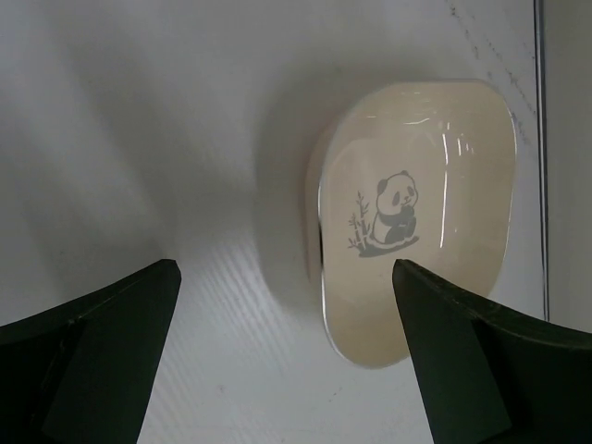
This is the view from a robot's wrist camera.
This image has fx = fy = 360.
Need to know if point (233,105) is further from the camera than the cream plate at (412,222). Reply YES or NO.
NO
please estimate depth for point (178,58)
approx. 5.4 in
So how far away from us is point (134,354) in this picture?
approx. 4.3 in
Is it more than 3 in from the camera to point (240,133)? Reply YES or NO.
YES
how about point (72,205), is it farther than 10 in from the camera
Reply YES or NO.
NO
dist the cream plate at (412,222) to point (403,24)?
approx. 4.3 in
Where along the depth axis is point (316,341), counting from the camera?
approx. 8.1 in
